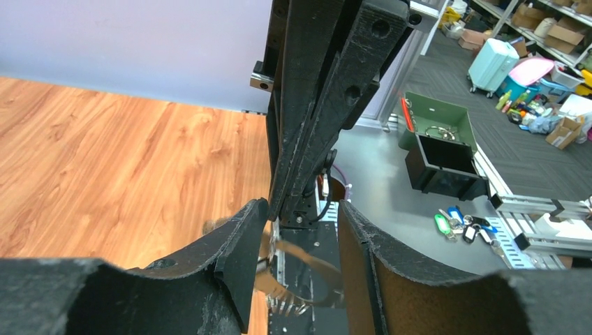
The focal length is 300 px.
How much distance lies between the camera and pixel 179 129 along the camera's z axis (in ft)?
2.18

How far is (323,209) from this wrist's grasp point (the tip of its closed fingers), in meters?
0.39

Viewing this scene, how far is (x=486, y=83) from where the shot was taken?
3218 mm

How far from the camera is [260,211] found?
0.461ft

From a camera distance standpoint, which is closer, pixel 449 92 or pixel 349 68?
pixel 349 68

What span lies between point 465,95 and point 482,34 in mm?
1733

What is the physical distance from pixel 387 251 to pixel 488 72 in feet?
12.38

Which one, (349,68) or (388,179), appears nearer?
(349,68)

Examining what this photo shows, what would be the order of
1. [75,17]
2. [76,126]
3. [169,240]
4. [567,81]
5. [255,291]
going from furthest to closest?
1. [567,81]
2. [75,17]
3. [76,126]
4. [169,240]
5. [255,291]

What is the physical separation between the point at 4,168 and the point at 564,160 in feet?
11.62

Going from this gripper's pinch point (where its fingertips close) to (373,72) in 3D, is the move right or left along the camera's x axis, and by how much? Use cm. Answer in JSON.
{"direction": "right", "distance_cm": 3.5}

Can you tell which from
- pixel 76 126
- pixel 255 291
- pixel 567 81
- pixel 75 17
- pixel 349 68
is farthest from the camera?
pixel 567 81

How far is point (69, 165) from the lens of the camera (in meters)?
0.54

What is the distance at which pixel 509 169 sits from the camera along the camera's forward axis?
2.34m

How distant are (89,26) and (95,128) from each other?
9.70 inches

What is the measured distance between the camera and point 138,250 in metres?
0.46

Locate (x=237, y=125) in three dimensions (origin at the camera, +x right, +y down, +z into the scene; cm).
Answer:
(-15.3, -10.7, 71.7)

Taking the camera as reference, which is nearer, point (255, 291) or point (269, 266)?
point (255, 291)

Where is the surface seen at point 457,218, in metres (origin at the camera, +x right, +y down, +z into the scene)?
(0.328, 0.100, 0.631)

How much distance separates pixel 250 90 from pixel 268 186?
316 millimetres

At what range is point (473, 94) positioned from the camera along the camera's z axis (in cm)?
325.9

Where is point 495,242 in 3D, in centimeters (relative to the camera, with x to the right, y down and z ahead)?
(39.6, 14.7, 61.1)

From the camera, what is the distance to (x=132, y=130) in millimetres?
632

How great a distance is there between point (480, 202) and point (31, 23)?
108.3 centimetres

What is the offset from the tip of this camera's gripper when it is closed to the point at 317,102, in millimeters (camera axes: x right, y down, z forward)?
(9, -51, 2)

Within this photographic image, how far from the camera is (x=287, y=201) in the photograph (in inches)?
6.48

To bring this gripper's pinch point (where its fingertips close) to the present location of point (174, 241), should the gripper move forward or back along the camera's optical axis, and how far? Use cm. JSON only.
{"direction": "forward", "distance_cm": 32.7}
